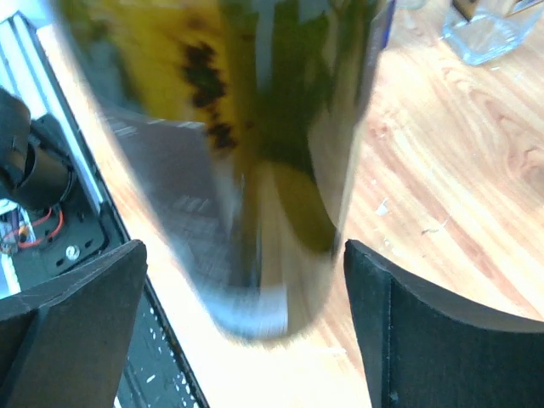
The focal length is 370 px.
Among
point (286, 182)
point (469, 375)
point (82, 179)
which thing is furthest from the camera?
point (82, 179)

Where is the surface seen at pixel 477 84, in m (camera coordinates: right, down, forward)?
(0.208, -0.121, 0.375)

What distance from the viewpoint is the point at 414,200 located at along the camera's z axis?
1.136 feet

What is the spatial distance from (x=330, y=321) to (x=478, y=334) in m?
0.275

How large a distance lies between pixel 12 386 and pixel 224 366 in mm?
278

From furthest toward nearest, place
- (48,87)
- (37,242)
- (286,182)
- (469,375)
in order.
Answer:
1. (48,87)
2. (37,242)
3. (286,182)
4. (469,375)

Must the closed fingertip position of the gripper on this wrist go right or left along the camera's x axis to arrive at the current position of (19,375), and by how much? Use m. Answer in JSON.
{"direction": "left", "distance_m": 0.038}

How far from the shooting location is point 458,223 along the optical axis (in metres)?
0.333

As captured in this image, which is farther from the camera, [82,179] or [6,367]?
[82,179]

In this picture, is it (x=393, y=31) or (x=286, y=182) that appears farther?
(x=393, y=31)

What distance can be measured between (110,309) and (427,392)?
8.9 cm

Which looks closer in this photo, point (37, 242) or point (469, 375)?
point (469, 375)

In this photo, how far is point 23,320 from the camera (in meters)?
0.071

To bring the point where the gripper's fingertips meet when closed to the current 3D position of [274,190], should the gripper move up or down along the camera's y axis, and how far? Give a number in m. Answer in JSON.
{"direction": "up", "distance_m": 0.022}

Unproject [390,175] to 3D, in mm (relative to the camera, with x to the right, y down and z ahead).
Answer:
(114, -28, 357)

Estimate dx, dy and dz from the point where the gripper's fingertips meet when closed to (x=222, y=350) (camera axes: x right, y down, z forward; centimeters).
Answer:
(-3.4, 11.3, 17.9)

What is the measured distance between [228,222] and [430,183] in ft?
0.997

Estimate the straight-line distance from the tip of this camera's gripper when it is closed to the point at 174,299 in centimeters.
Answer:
22.9

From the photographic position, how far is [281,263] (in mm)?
110

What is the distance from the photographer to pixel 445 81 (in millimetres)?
381

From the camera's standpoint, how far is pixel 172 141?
7.3cm

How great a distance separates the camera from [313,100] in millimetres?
70

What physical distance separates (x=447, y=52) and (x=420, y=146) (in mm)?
117

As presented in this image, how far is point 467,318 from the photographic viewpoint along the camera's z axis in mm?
73

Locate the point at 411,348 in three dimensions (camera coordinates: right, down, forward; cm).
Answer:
(3.2, 3.3, 8.5)

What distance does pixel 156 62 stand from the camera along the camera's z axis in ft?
0.197

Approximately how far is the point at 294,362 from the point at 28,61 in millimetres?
514
